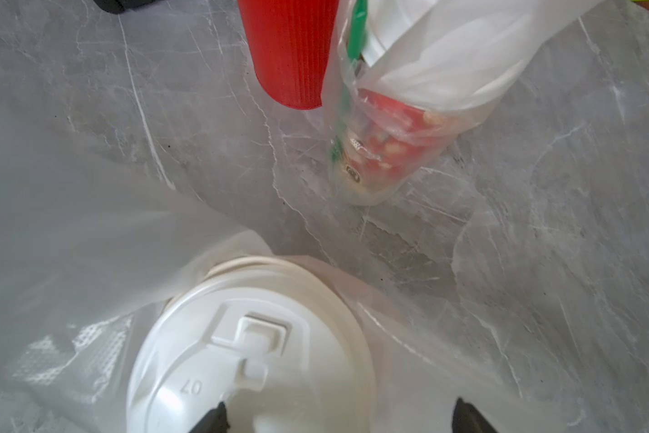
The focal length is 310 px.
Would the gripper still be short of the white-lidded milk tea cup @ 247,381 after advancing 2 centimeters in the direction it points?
No.
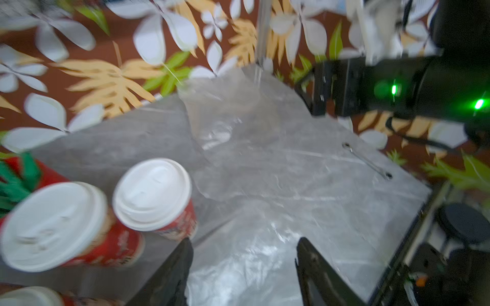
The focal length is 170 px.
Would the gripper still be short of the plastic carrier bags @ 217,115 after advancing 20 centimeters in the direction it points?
Yes.
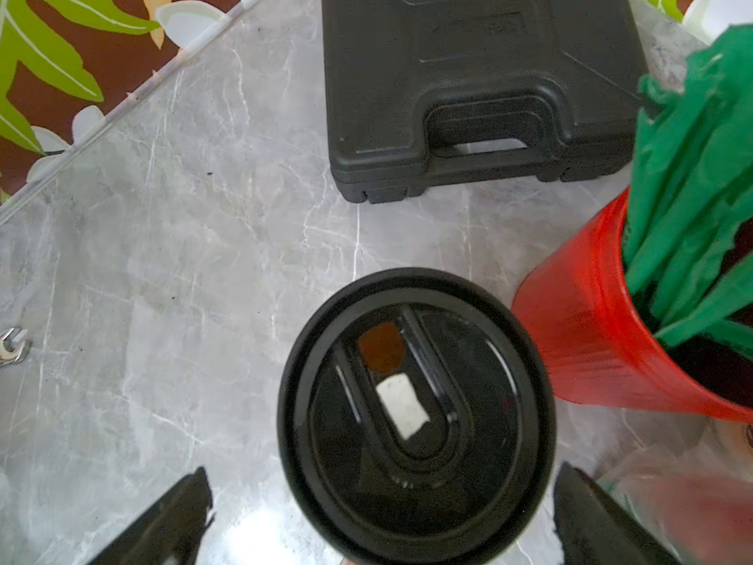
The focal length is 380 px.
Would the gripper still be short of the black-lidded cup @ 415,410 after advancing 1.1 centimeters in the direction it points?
Yes.
